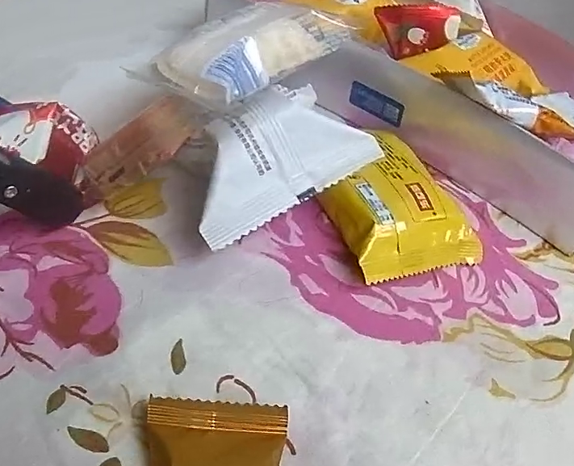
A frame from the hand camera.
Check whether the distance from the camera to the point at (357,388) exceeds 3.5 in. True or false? true
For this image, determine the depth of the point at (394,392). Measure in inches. 7.9
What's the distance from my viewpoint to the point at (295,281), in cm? 23.2
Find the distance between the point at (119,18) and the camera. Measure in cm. 40.4
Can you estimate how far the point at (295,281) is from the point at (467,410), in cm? 8.1
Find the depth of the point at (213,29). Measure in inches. 10.5
